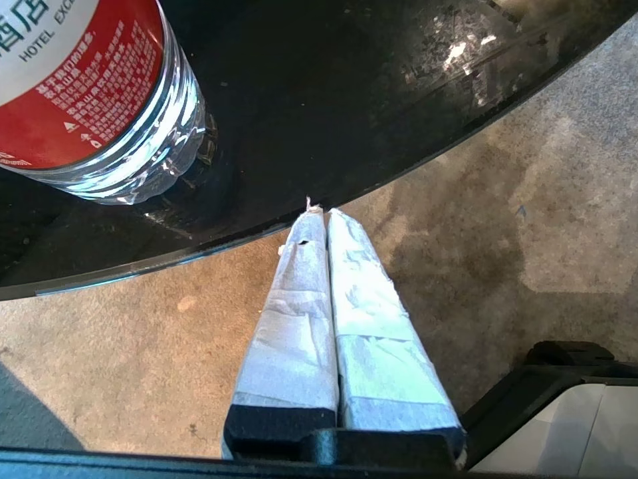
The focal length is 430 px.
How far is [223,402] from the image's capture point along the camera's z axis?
23.07 inches

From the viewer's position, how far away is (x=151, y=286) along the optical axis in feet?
1.951

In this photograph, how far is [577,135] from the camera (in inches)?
25.42

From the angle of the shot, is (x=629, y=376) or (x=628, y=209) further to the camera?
(x=628, y=209)

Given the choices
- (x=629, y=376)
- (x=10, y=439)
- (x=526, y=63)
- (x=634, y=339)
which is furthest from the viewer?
(x=634, y=339)

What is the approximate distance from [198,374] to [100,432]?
0.528 feet

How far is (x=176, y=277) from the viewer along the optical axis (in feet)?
1.961

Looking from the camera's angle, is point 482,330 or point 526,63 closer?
point 526,63

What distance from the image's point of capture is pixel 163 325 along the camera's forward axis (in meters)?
0.590

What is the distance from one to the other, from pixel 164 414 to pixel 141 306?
6.09 inches

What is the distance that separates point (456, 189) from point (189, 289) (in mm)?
406

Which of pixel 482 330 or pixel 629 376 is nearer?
pixel 629 376

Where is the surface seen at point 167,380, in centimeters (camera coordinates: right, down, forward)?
(-21.3, 19.8, 58.4)

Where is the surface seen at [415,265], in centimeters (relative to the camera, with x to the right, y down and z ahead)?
(13.4, 3.7, 61.6)

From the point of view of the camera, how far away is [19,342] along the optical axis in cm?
57.6

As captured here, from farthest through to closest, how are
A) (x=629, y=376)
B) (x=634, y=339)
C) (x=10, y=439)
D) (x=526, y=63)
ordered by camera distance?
(x=634, y=339) > (x=10, y=439) > (x=629, y=376) > (x=526, y=63)

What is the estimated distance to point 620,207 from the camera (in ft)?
2.098

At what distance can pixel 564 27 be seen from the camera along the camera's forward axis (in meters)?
0.186

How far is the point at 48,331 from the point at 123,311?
11.3cm

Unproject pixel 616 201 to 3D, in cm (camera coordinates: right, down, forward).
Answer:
(41.8, -5.4, 64.0)

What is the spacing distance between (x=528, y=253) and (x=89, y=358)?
63.8 centimetres

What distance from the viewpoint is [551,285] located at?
62.4cm

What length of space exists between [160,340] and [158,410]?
9.8cm
